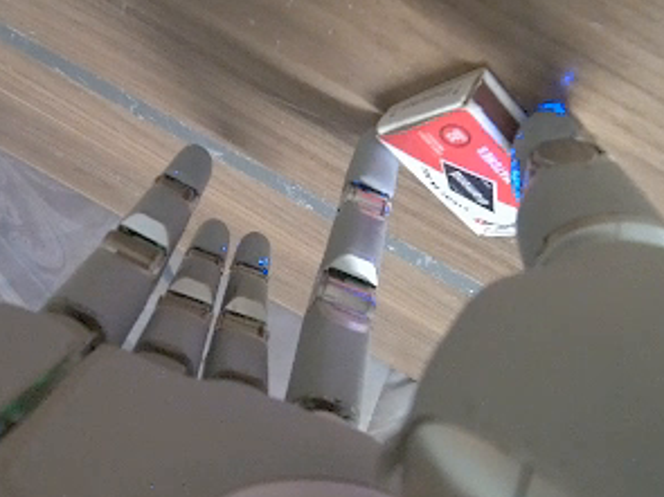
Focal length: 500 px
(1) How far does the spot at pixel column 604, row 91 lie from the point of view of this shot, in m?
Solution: 0.126 m
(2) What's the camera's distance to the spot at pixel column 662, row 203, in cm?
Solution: 14.9 cm
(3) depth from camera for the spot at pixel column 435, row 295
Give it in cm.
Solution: 28.1 cm
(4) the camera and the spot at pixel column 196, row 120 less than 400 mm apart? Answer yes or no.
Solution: Yes
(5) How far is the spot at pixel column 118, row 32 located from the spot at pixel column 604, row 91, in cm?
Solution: 16.5 cm
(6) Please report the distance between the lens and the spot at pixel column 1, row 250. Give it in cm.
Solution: 43.8 cm
